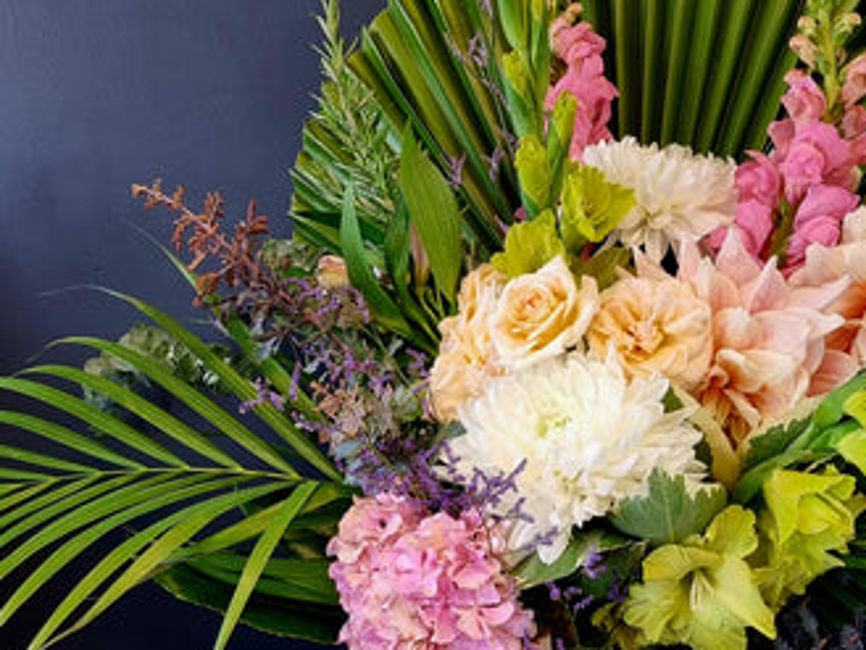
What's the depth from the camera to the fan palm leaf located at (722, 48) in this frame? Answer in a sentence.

Judging by eye, the fan palm leaf located at (722, 48) is 116.0 cm from the camera.

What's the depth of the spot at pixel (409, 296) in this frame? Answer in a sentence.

The estimated depth of the spot at pixel (409, 296) from the camera is 102.1 cm.

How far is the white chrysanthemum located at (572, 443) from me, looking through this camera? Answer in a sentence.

The depth of the white chrysanthemum located at (572, 443) is 90.5 cm.

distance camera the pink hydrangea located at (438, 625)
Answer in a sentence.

In camera coordinates, the pink hydrangea located at (438, 625) has a depth of 91.9 cm.

